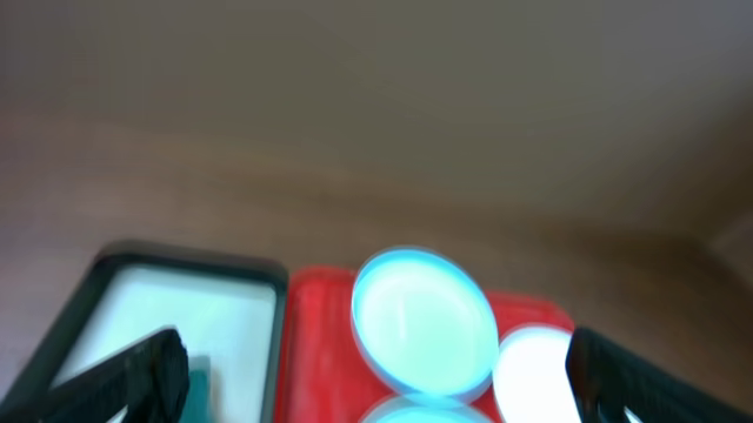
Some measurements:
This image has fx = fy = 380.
> Give the distance from the end effector fingertips to the red tray at (331, 389). Report lengths in cm.
31.6 cm
